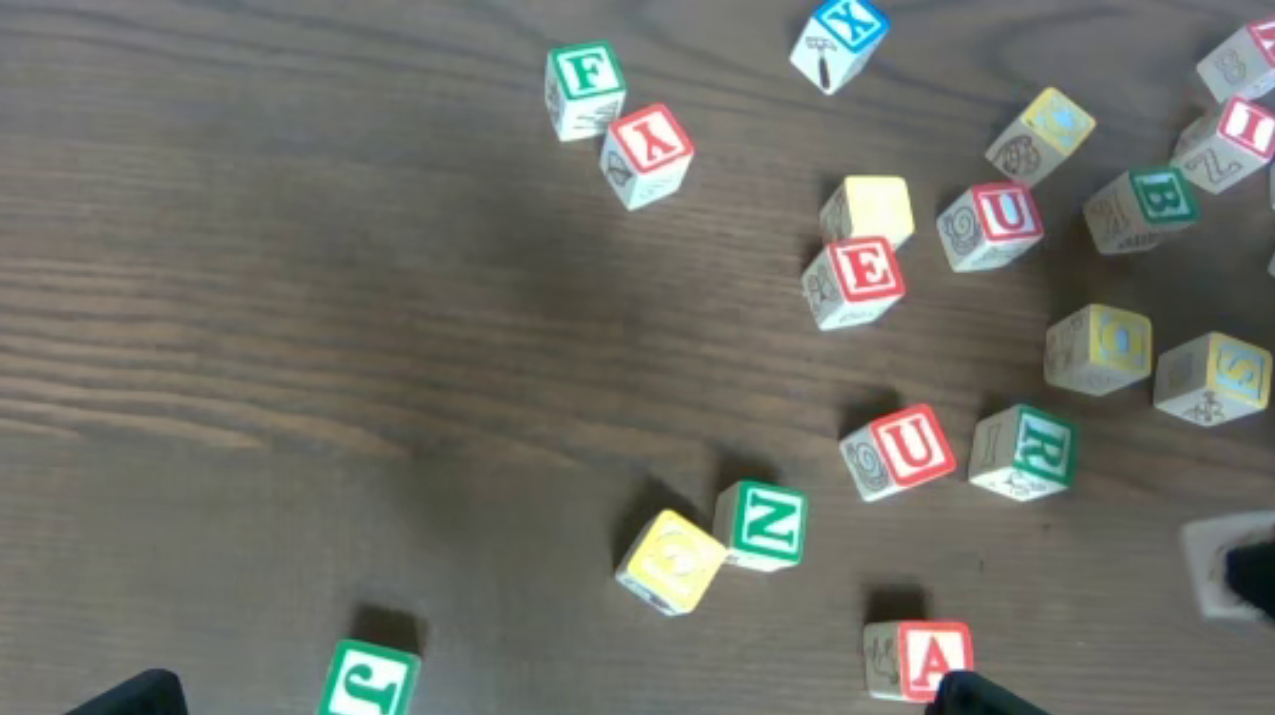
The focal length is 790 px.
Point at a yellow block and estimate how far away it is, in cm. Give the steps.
Pixel: (1057, 117)
Endpoints: (1035, 102), (1083, 140)
Apparent size = sqrt((1083 - 1035)**2 + (140 - 102)**2) = 61 px
Real size ~ 2.9 cm
Depth = focal length * real size / apparent size = 790 * 2.9 / 61 = 37.6 cm
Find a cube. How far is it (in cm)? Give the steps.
Pixel: (368, 689)
Endpoints: (326, 679), (409, 699)
Apparent size = sqrt((409 - 326)**2 + (699 - 679)**2) = 85 px
Real size ~ 3.1 cm
Depth = focal length * real size / apparent size = 790 * 3.1 / 85 = 28.8 cm
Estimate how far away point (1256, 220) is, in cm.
41.7
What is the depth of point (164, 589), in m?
0.316
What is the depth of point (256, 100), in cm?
38.0
